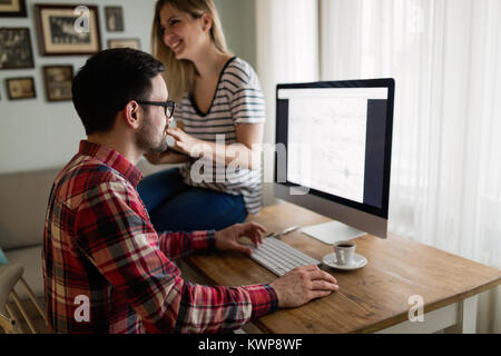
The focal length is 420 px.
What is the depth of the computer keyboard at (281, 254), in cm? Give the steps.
Edges: (265, 237), (316, 265)
Real size ≈ 17.4 cm
Size in pixels = √((316 - 265)² + (265 - 237)²) = 58 px
Depth = focal length × real size / size in pixels = 420 × 17.4 / 58 = 126.0 cm
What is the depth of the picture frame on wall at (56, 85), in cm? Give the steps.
Edges: (58, 65), (58, 102)
Real size ≈ 22.5 cm
Size in pixels = 102 - 65 = 37 px
Depth = focal length × real size / size in pixels = 420 × 22.5 / 37 = 255.4 cm
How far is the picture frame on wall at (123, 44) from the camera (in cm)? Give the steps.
Edges: (107, 42), (140, 43)
Real size ≈ 21.4 cm
Size in pixels = √((140 - 107)² + (43 - 42)²) = 33 px
Depth = focal length × real size / size in pixels = 420 × 21.4 / 33 = 272.4 cm
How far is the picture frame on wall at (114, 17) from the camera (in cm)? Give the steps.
Edges: (114, 6), (114, 32)
Real size ≈ 16.3 cm
Size in pixels = 32 - 6 = 26 px
Depth = focal length × real size / size in pixels = 420 × 16.3 / 26 = 263.3 cm
